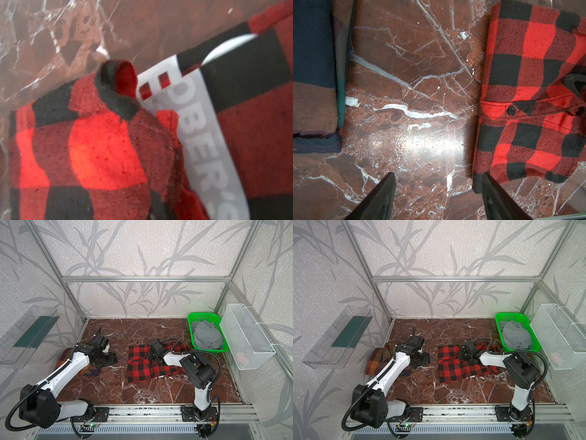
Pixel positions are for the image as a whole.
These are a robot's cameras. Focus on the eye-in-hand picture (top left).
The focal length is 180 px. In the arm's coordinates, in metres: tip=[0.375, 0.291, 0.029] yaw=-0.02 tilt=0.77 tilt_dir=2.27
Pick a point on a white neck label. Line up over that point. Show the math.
White neck label: pixel (209, 157)
Spot straight below the gripper: (169, 204)
Offset right in the image ≈ 0.024 m
Offset up in the image ≈ 0.027 m
Image right, in the arm's axes = (cos(yaw), sin(yaw)) = (cos(-0.02), sin(-0.02)) = (1.000, -0.020)
Image up, in the arm's axes = (-sin(yaw), cos(yaw)) = (0.020, 1.000)
Move = offset right × image right + offset up × image up = 0.024 × (1.000, -0.020) + 0.027 × (0.020, 1.000) = (0.025, 0.027) m
Target = tip + move = (0.375, 0.291) + (0.025, 0.027) = (0.400, 0.318) m
Distance to move = √(0.025² + 0.027²) = 0.037 m
Lined up already (within 0.02 m)? 0.037 ≥ 0.02, so no
